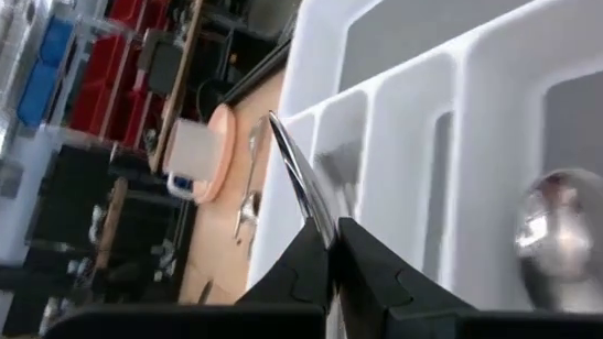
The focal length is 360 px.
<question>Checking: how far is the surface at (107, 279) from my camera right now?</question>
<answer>It's roughly 25.0 inches from the lens.</answer>
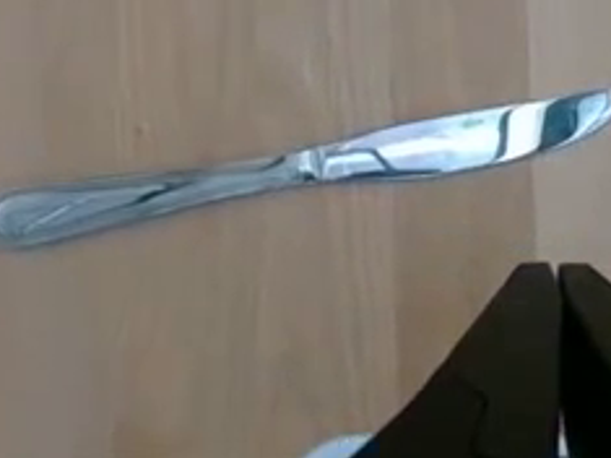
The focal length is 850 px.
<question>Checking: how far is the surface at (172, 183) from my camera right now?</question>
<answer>It's roughly 11.5 inches from the lens.</answer>
